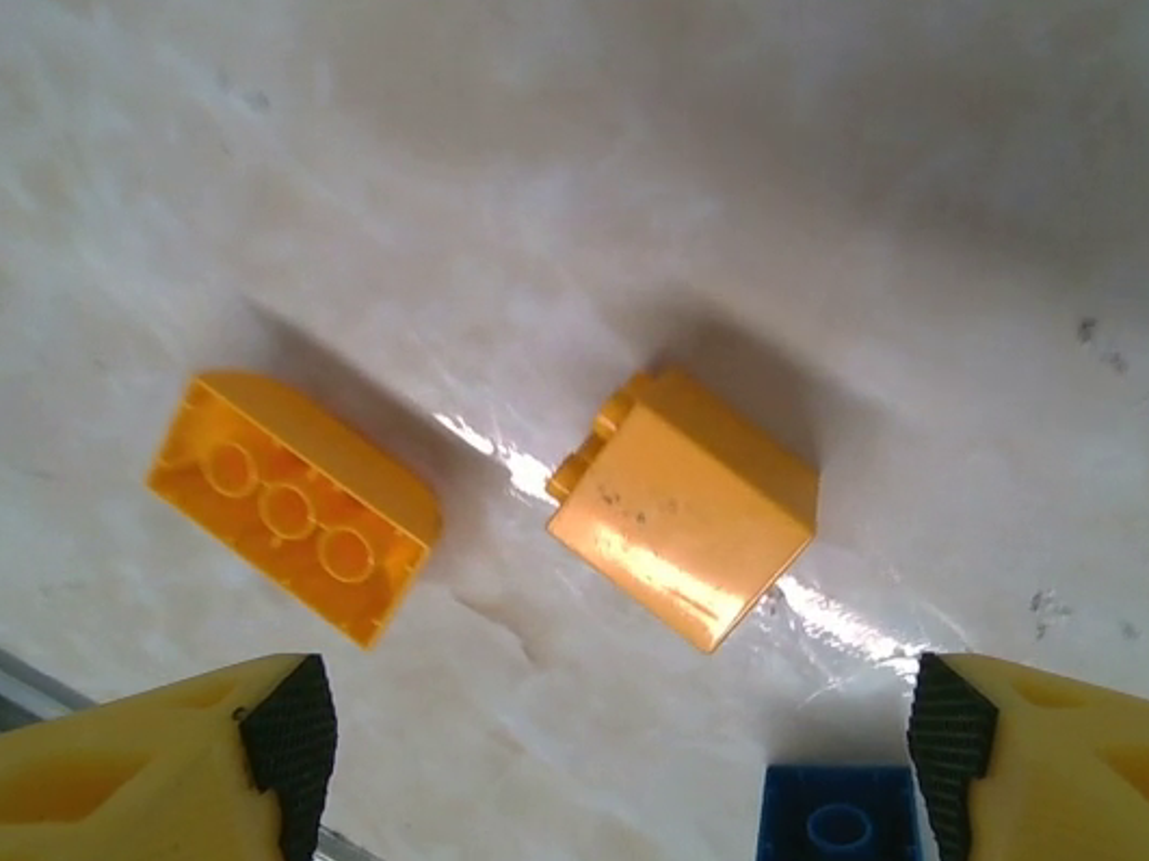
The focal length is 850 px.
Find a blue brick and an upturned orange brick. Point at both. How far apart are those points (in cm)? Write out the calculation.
Blue brick: at (840, 831), depth ≈ 16.9 cm
Upturned orange brick: at (297, 507), depth ≈ 18.4 cm
Offset in the image plane ≈ 13.0 cm
Depth offset = 18.4 − 16.9 = 1.5 cm
Distance = √(offset in the image plane² + depth offset²) = √(13.0² + 1.5²) = 13.1 cm
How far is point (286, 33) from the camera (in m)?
0.182
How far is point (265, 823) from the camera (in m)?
0.078
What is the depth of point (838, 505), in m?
0.175
